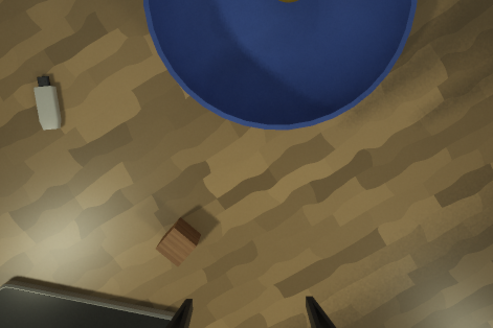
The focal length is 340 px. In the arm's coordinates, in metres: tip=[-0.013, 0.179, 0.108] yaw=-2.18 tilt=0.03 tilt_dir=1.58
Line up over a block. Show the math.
Block: pixel (179, 241)
Spot straight below the gripper: (251, 205)
Error right in the image ~ -0.051 m
Error up in the image ~ -0.018 m
Image right, in the arm's axes = (cos(yaw), sin(yaw)) = (cos(-2.18), sin(-2.18)) = (-0.572, -0.820)
Image up, in the arm's axes = (-sin(yaw), cos(yaw)) = (0.820, -0.572)
Move = error right * image right + error up * image up = -0.051 * (-0.572, -0.820) + (-0.018) * (0.820, -0.572) = (0.014, 0.052) m
New position = tip + move = (-0.013, 0.179) + (0.014, 0.052) = (0.001, 0.231) m
Distance to move = sqrt(0.014**2 + 0.052**2) = 0.054 m
Lined up before the move (within 0.02 m)? 0.054 >= 0.02, so no
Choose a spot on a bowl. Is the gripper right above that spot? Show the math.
Bowl: pixel (274, 41)
Spot straight below the gripper: (251, 205)
Error right in the image ~ 0.017 m
Error up in the image ~ 0.118 m
Image right, in the arm's axes = (cos(yaw), sin(yaw)) = (cos(-2.18), sin(-2.18)) = (-0.572, -0.820)
Image up, in the arm's axes = (-sin(yaw), cos(yaw)) = (0.820, -0.572)
Move = error right * image right + error up * image up = 0.017 * (-0.572, -0.820) + 0.118 * (0.820, -0.572) = (0.087, -0.081) m
New position = tip + move = (-0.013, 0.179) + (0.087, -0.081) = (0.074, 0.098) m
Distance to move = sqrt(0.087**2 + (-0.081)**2) = 0.119 m
Lined up (within 0.02 m)? 0.119 >= 0.02, so no
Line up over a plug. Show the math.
Plug: pixel (47, 103)
Spot straight below the gripper: (251, 205)
Error right in the image ~ -0.142 m
Error up in the image ~ 0.078 m
Image right, in the arm's axes = (cos(yaw), sin(yaw)) = (cos(-2.18), sin(-2.18)) = (-0.572, -0.820)
Image up, in the arm's axes = (-sin(yaw), cos(yaw)) = (0.820, -0.572)
Move = error right * image right + error up * image up = -0.142 * (-0.572, -0.820) + 0.078 * (0.820, -0.572) = (0.145, 0.072) m
New position = tip + move = (-0.013, 0.179) + (0.145, 0.072) = (0.132, 0.251) m
Distance to move = sqrt(0.145**2 + 0.072**2) = 0.162 m
Lined up before the move (within 0.02 m)? 0.162 >= 0.02, so no
